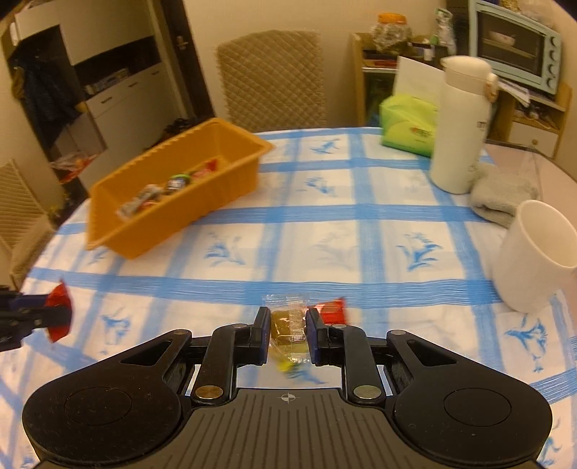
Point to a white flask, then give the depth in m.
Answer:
[458,126], 0.252 m

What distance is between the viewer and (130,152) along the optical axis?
2089mm

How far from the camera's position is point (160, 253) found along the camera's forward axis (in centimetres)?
32.6

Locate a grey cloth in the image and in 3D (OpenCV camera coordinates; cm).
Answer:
[501,191], at (28.0, -7.6, 26.6)

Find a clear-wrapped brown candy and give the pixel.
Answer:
(289,327)

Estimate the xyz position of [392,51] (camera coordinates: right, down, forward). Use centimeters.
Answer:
(39.0, -74.2, 75.0)

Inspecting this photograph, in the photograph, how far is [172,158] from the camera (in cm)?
43.8

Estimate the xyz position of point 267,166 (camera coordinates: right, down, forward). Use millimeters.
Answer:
(-33, -134, 422)

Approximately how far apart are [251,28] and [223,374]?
134.4 centimetres

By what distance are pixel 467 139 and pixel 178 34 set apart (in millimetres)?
3249

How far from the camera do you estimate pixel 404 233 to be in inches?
11.24

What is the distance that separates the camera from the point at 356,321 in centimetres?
22.7

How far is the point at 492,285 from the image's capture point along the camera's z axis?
0.22 meters

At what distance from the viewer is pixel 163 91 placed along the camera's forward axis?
2365 mm

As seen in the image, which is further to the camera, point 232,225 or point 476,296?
point 232,225

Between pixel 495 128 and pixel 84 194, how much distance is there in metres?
2.65

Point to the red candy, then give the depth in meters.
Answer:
[332,310], 0.220 meters

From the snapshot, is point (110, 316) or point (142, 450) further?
point (110, 316)

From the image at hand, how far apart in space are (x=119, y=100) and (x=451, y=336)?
2.71 meters

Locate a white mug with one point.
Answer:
[534,260]

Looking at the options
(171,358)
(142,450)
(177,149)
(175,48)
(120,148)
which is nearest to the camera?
(142,450)

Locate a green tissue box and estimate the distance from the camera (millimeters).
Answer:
(408, 126), 364 millimeters

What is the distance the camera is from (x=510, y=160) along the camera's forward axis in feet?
1.20
